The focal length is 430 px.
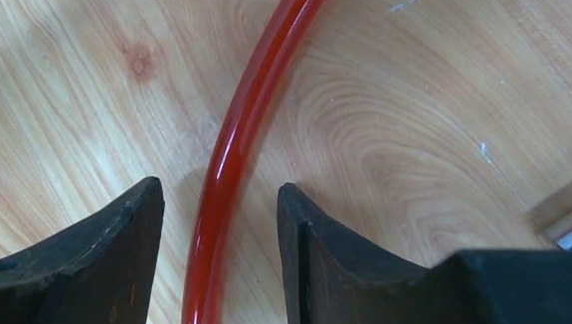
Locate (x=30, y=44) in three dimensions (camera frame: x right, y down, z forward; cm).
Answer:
(-10.8, -5.0, 16.6)

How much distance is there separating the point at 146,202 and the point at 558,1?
138mm

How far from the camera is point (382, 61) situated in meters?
0.15

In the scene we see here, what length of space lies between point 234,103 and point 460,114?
7.5 cm

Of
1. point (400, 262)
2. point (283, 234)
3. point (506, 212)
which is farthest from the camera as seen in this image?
point (506, 212)

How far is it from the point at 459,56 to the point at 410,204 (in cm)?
5.1

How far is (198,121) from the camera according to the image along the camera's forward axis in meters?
0.16

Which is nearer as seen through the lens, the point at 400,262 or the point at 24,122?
the point at 400,262

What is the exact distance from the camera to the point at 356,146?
0.490 feet

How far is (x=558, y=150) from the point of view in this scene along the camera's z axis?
0.14 metres

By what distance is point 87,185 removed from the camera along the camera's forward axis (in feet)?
0.54

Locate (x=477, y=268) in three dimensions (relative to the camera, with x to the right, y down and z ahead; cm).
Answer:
(1.5, 0.8, 3.6)

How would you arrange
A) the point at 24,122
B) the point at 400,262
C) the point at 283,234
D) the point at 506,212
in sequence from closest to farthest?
the point at 400,262
the point at 283,234
the point at 506,212
the point at 24,122

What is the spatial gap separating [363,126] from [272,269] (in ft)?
0.20

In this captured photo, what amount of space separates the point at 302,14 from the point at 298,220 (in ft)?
0.25

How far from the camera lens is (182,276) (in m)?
0.16

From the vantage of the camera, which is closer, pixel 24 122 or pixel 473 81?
pixel 473 81

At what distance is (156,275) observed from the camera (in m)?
0.16

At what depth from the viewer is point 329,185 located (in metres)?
0.15

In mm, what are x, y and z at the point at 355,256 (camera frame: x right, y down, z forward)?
(13, 18, 83)

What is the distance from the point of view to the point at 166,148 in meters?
0.16

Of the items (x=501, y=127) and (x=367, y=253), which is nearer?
(x=367, y=253)

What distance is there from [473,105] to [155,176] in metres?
0.11
